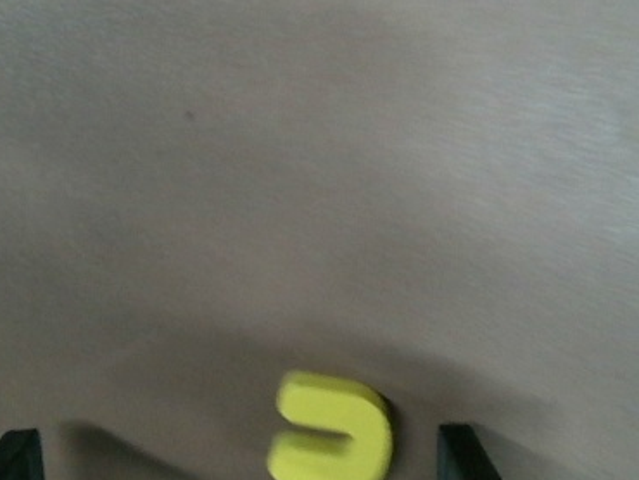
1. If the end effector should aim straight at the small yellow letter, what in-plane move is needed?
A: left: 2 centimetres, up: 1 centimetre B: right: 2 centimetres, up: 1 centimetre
B
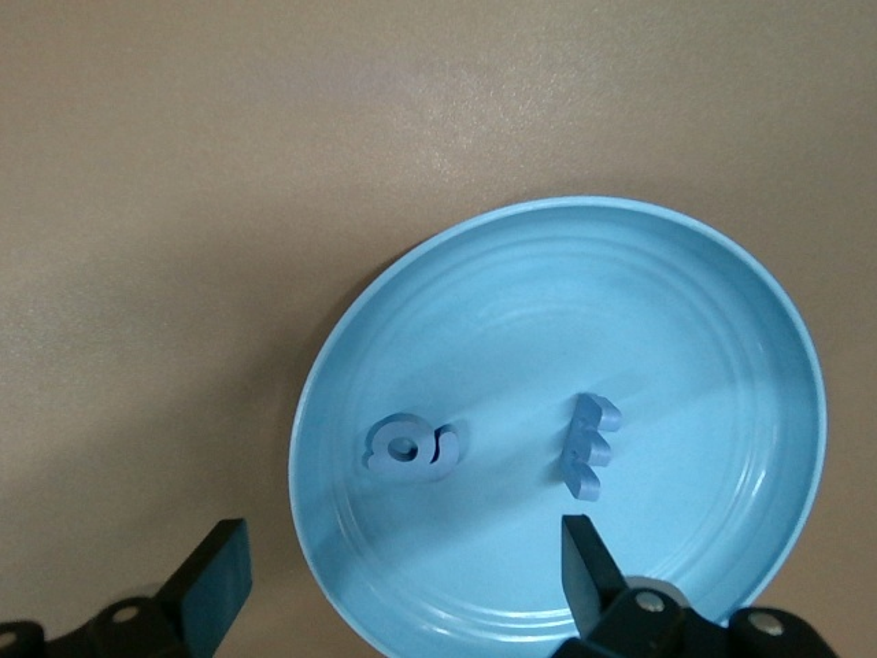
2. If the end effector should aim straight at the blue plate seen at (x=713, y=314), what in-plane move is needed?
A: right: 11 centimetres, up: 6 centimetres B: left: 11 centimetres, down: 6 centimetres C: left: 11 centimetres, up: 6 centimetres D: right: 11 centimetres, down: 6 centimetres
A
